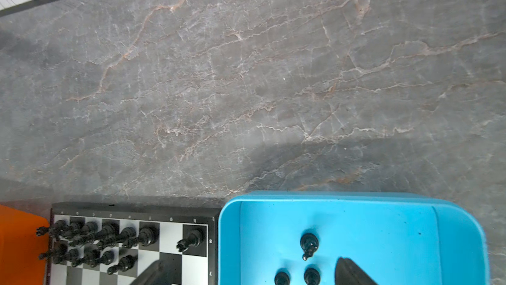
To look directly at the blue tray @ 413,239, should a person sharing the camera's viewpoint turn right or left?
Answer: right
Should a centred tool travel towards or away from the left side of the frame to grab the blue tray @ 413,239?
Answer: away from
